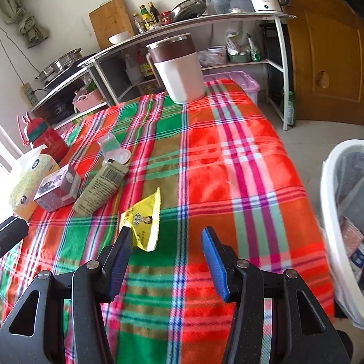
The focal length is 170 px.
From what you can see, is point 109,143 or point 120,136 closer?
point 109,143

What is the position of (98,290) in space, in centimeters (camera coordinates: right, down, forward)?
(-3.6, 4.7, 5.8)

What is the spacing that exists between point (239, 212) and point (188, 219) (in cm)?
4.6

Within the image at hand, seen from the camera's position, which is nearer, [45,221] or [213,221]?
[213,221]

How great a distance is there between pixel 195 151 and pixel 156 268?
13.8 centimetres

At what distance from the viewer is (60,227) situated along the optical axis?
190mm

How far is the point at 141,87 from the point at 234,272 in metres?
1.33

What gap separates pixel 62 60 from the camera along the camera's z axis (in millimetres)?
746

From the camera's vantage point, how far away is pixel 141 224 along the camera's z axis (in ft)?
0.44

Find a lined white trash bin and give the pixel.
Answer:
(357, 224)

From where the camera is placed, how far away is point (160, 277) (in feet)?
0.41

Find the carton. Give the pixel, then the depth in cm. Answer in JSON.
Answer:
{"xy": [58, 192], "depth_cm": 19.3}

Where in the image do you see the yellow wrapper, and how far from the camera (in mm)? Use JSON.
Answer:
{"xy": [144, 221], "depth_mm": 135}

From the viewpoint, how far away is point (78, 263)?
0.485ft

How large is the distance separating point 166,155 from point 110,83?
932mm

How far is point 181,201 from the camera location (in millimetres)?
167

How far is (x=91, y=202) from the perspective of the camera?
180mm

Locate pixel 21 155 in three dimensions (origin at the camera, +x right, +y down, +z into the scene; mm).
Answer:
(-1182, -217, 854)

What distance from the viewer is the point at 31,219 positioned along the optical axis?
0.22m

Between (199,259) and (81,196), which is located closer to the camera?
(199,259)
